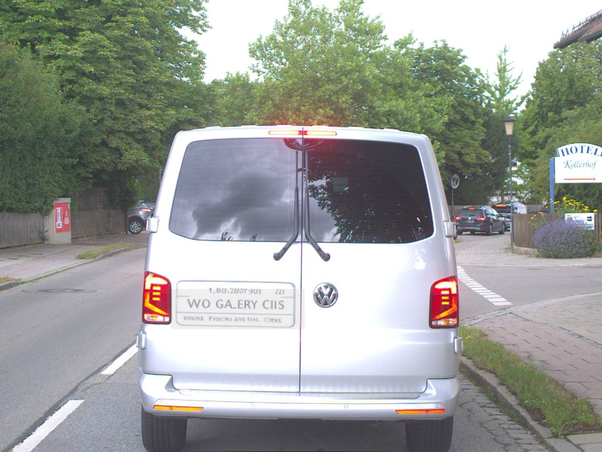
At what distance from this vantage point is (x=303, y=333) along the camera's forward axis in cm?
698

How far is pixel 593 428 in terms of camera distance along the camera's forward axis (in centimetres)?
849

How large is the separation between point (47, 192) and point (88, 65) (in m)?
5.37

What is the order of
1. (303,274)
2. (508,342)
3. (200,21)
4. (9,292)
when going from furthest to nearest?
(200,21) > (9,292) > (508,342) > (303,274)

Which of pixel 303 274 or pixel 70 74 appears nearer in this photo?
pixel 303 274

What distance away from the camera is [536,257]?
109ft

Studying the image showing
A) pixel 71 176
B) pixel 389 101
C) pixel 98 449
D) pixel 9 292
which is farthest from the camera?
pixel 389 101

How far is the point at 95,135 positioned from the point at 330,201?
38.3 m

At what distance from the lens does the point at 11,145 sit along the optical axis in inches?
1398

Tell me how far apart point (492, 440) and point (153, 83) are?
38.6 meters

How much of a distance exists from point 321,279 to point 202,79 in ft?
133

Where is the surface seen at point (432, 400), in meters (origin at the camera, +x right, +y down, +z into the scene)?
(0.71, 0.93, 6.95)

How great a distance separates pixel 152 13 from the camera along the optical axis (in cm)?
4635

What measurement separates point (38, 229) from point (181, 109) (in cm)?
848

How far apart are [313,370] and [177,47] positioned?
42.7 meters

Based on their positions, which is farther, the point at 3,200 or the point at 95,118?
the point at 95,118

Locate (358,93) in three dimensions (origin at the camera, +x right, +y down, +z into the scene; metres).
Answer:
(3.44, -7.86, 77.09)

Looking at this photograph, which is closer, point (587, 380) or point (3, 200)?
point (587, 380)

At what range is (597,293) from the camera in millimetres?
20215

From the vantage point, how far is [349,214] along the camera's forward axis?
22.8 ft

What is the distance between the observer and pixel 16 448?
797 centimetres

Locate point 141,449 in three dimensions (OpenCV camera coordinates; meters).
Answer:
(-0.89, 1.24, 7.21)

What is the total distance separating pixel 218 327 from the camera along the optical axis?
275 inches
